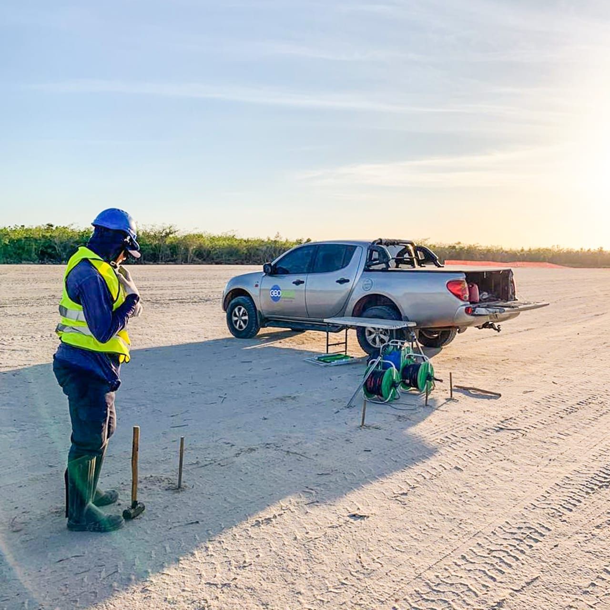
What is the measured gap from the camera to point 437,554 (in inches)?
157

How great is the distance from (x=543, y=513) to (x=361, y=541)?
1398mm

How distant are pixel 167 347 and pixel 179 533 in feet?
24.0

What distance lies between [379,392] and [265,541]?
3.58 metres

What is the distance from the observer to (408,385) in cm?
788

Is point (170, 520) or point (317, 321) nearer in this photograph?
point (170, 520)

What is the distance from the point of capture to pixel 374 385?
24.5ft

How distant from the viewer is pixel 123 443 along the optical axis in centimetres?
585

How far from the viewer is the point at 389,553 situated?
396 cm

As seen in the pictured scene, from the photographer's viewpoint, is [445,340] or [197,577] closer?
[197,577]

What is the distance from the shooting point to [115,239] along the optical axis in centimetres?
409

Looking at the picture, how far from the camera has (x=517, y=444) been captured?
618 cm

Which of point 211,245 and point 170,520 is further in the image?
point 211,245

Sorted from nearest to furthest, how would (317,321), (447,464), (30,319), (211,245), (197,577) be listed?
(197,577) < (447,464) < (317,321) < (30,319) < (211,245)

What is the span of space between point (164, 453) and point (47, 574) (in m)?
2.04

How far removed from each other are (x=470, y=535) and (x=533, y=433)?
8.51 feet

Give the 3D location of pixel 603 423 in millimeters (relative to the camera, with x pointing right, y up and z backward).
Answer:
(3150, -1250, -6918)

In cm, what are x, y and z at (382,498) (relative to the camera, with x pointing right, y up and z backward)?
(57, -141, -479)

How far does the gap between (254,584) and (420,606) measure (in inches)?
35.1

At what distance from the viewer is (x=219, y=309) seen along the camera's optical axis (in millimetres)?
17531

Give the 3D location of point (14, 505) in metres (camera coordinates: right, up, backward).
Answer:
(-1.99, -1.38, -4.50)

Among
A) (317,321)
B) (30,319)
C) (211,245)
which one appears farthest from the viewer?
(211,245)

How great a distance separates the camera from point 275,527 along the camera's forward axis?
426cm
